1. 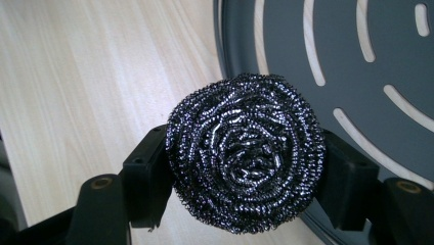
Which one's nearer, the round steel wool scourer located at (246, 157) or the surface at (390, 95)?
That would be the round steel wool scourer located at (246, 157).
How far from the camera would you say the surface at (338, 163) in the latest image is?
About 6.8 centimetres.
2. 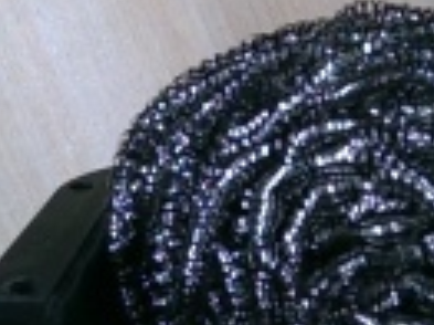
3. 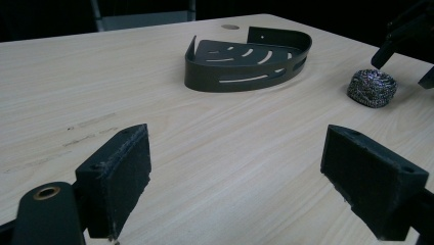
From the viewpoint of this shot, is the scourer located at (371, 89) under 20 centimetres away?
nope
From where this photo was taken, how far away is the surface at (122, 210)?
Around 7.3 centimetres.
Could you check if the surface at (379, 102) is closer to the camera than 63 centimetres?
yep
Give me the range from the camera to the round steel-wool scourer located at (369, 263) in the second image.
It's 6.0 centimetres away.
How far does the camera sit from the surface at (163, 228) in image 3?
16.5 centimetres from the camera.
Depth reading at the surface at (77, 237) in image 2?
7.7 centimetres, roughly.
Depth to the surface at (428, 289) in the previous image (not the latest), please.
Roughly 5.9 centimetres.
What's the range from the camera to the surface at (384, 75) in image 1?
The camera is 17.0 centimetres from the surface at (384, 75) in image 1.
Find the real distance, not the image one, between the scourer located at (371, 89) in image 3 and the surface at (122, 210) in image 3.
It's about 35.2 centimetres.
